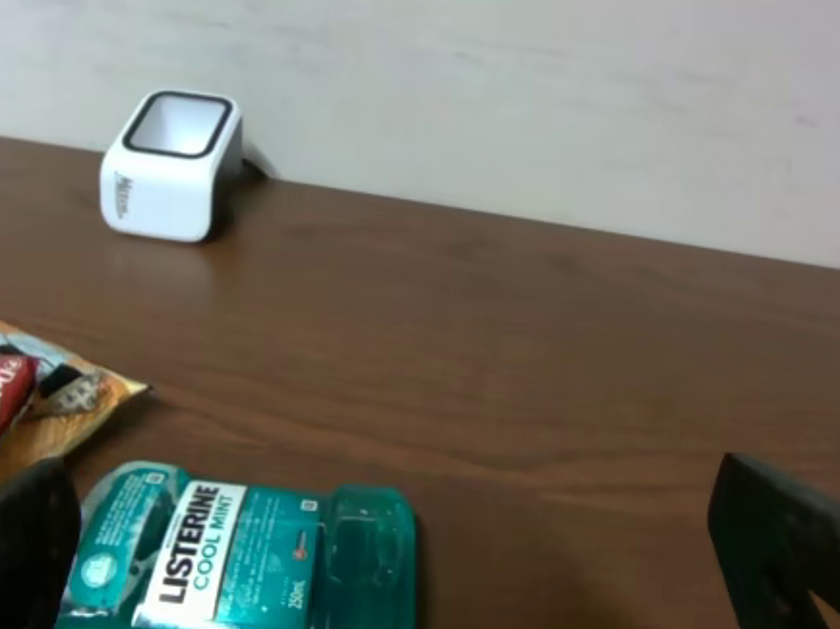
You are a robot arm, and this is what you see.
Lining the jaws up with the teal Listerine bottle at (210, 558) requires a translation of 0.06 m to the left and 0.11 m down.
To be level with the teal Listerine bottle at (210, 558), the gripper must still advance 0.09 m.
